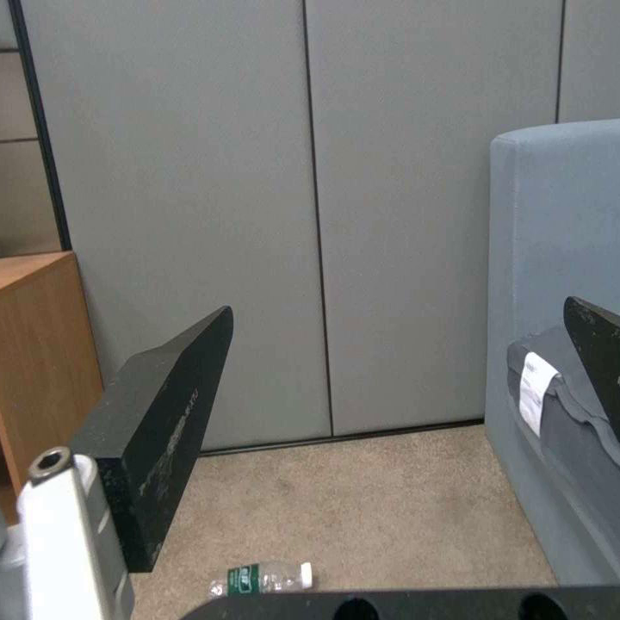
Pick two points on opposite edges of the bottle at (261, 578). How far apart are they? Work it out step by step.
Real size ≈ 18.2 cm
Endpoints: (211, 583), (313, 574)
Apparent size = √((313 − 211)² + (583 − 574)²) = 102 px
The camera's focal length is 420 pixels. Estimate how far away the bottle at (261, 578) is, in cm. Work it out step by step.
Depth = focal length × real size ÷ apparent size = 420 × 18.2 ÷ 102 = 74.9 cm
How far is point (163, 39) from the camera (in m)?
0.71
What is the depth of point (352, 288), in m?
0.89
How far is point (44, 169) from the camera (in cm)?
75.2
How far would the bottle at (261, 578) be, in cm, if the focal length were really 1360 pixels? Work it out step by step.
Depth = focal length × real size ÷ apparent size = 1360 × 18.2 ÷ 102 = 242.7 cm
